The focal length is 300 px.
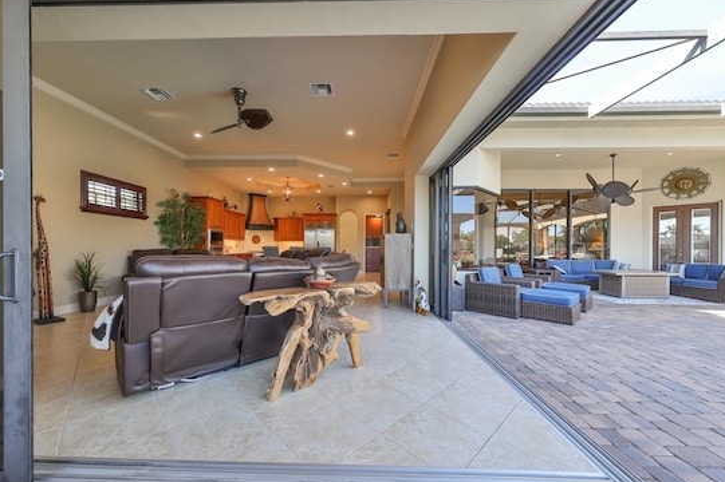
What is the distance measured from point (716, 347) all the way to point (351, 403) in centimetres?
431

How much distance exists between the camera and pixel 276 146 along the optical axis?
6.37m

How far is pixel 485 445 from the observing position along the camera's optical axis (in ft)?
5.39

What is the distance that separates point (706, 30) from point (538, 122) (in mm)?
2488

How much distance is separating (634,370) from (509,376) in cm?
132

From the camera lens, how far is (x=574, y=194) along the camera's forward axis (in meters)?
8.76

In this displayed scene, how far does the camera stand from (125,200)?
536cm

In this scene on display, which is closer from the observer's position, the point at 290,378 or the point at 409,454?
the point at 409,454

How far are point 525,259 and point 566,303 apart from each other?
475 centimetres

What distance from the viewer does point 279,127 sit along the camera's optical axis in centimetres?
537

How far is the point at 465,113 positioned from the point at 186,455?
10.5ft

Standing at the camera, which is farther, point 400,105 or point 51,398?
point 400,105

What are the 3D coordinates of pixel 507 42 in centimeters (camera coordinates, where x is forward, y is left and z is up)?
(195, -89, 123)

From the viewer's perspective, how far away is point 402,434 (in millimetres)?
1723

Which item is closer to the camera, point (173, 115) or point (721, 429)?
point (721, 429)

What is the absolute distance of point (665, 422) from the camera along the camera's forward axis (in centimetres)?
201

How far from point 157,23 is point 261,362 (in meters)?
2.66

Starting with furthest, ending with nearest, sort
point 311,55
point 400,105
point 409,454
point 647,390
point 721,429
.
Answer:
point 400,105 → point 311,55 → point 647,390 → point 721,429 → point 409,454

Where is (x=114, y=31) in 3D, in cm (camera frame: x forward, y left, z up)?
(189, 157, 132)

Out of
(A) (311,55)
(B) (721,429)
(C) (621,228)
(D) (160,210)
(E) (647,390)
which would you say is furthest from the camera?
(C) (621,228)

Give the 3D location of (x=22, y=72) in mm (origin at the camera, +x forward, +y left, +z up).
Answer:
(1250, 1446, 711)

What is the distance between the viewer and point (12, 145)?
48.2 inches

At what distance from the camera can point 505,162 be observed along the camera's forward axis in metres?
7.79
